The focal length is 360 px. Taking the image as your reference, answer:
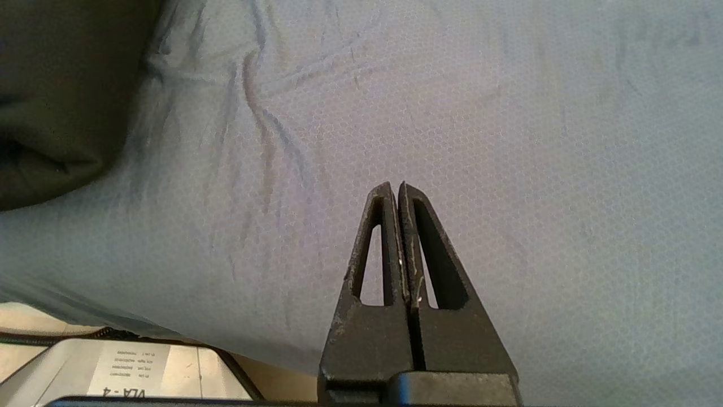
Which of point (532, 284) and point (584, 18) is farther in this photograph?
point (584, 18)

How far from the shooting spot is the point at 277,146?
1.110 feet

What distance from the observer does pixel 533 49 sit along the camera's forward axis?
15.20 inches

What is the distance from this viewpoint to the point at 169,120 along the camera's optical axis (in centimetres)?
34.8

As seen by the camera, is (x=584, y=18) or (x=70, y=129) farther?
(x=584, y=18)

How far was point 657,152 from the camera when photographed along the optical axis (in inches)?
13.61

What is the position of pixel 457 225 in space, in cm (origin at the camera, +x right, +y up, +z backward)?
(8.0, -1.8, -31.2)

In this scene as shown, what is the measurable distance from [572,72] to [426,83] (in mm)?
153

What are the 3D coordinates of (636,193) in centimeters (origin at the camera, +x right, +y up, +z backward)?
(25.2, 1.1, -33.1)

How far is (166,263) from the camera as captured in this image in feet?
1.038

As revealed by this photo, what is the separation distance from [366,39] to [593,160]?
0.260m

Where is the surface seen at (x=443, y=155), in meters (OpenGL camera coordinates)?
(0.074, 0.047, -0.337)

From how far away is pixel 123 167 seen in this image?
0.331 metres

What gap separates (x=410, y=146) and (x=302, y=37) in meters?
0.177

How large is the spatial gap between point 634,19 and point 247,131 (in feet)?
1.445

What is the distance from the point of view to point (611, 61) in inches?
14.86

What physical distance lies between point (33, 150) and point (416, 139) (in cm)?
30.9

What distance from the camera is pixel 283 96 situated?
359 mm

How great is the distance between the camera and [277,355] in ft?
1.096

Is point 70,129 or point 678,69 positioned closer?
point 70,129

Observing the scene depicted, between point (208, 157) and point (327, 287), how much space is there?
0.162 m
